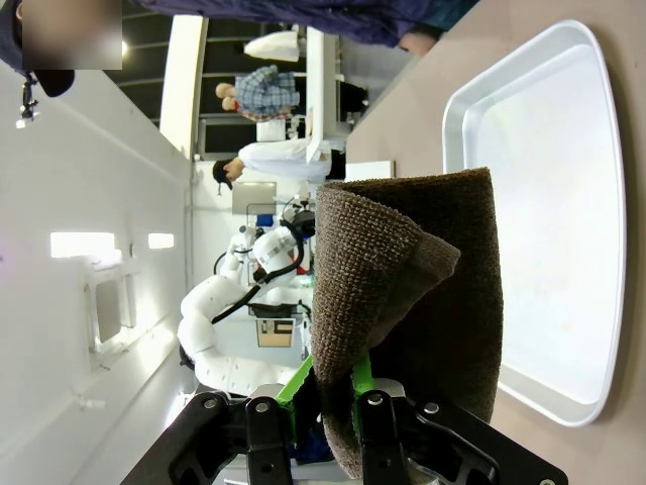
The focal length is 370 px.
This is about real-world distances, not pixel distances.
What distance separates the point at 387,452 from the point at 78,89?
3165 mm

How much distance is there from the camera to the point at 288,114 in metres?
4.118

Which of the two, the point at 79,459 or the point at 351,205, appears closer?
the point at 351,205

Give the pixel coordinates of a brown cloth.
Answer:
(424, 303)

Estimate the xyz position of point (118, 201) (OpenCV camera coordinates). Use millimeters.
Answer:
(-1974, -464, 3154)

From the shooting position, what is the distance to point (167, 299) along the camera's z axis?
4.560 meters

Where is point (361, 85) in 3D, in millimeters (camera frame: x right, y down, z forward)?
(471, -2000, 4165)

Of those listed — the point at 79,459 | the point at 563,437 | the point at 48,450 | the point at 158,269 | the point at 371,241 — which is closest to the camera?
the point at 371,241

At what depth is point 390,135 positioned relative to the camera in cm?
79.2

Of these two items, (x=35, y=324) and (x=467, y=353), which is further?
(x=35, y=324)

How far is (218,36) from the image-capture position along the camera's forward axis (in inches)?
225.21

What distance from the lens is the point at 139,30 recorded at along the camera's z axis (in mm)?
5247

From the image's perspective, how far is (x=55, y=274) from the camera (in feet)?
6.733

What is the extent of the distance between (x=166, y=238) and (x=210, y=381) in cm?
412.4

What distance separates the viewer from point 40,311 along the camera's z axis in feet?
6.064

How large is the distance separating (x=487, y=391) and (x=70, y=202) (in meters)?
2.923

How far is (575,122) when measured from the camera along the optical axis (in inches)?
10.41

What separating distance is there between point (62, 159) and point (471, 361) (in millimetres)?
2874
